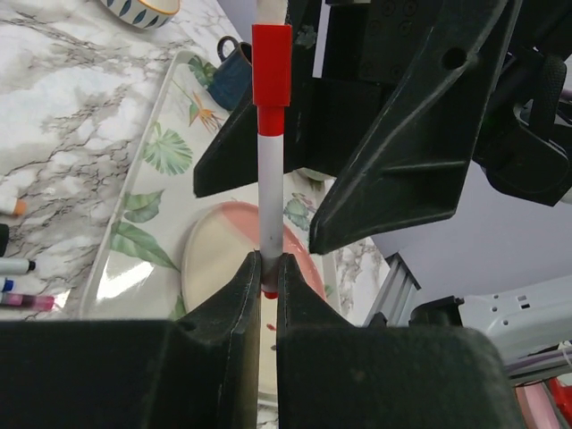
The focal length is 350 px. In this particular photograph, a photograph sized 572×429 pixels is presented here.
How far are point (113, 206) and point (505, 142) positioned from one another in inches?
12.22

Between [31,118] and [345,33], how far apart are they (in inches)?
10.89

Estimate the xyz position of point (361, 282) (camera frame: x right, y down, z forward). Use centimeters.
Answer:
(12.2, 10.7, 58.5)

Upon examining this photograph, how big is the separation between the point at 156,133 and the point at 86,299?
0.206 meters

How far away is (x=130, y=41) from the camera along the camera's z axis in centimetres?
44.0

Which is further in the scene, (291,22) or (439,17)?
(291,22)

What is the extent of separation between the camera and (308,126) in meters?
0.182

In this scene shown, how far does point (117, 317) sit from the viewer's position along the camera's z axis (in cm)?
26.6

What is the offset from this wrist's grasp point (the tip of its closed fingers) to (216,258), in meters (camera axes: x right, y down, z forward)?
(-0.066, 0.021, 0.203)

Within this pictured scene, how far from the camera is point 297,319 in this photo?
0.081 m

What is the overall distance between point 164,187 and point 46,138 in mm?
109

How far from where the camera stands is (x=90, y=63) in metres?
0.372

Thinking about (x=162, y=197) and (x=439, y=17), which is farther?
(x=162, y=197)

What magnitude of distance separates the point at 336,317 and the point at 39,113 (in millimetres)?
337

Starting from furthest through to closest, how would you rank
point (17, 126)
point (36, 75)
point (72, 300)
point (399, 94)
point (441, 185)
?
point (36, 75)
point (17, 126)
point (72, 300)
point (441, 185)
point (399, 94)

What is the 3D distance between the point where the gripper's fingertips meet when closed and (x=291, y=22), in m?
0.109

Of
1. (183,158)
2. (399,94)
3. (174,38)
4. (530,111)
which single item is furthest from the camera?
(174,38)

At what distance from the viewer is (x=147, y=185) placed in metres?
0.345

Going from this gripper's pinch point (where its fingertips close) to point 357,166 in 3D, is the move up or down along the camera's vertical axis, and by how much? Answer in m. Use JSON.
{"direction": "up", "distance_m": 0.036}

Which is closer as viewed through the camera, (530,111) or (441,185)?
(441,185)

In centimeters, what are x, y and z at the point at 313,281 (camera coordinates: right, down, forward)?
(3.2, 8.0, 45.1)

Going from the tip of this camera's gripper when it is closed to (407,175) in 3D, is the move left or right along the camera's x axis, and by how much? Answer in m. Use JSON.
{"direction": "right", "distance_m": 0.054}

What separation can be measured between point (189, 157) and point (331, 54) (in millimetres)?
268

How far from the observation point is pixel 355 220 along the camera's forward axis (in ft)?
0.404

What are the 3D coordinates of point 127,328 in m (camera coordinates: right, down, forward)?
(-0.016, 0.011, 0.034)

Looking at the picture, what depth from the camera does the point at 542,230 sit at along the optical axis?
0.609m

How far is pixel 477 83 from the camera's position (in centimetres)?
12.9
